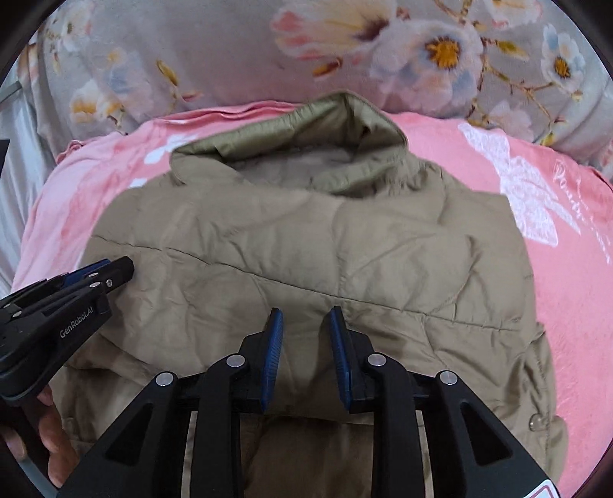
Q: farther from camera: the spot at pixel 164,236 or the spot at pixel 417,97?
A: the spot at pixel 417,97
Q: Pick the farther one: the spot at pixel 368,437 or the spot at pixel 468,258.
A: the spot at pixel 468,258
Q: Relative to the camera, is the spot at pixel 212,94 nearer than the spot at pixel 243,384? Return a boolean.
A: false
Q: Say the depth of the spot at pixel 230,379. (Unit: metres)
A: about 0.065 metres
